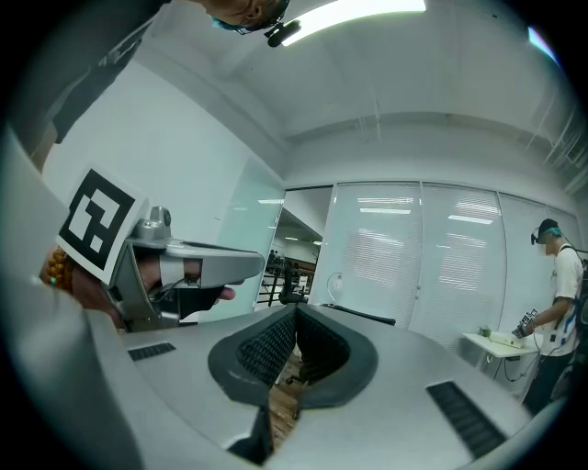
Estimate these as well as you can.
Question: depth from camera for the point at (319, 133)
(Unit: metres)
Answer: 2.10m

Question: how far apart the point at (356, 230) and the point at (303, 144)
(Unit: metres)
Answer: 1.95m

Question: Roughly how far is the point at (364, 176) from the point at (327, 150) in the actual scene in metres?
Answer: 0.85m

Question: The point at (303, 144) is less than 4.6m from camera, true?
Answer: yes

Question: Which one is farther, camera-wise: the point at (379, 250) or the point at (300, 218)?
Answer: the point at (300, 218)

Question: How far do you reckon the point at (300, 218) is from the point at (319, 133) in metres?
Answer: 1.60m

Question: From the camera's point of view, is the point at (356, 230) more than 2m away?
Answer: no

